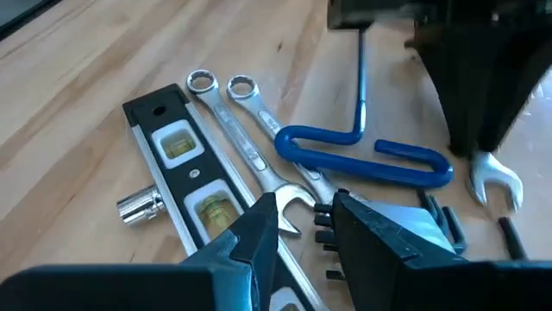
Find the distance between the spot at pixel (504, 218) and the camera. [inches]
It's roughly 5.8 in from the lens.
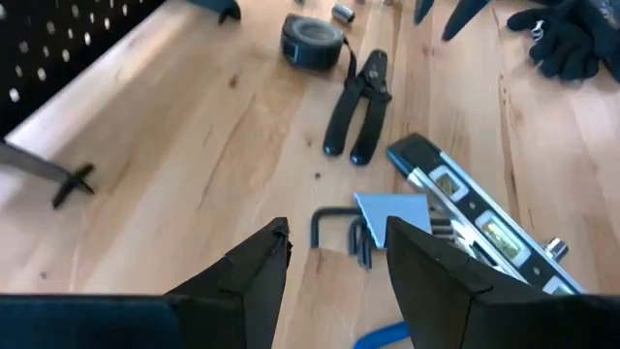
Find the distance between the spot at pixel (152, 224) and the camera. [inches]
It's roughly 8.8 in from the lens.
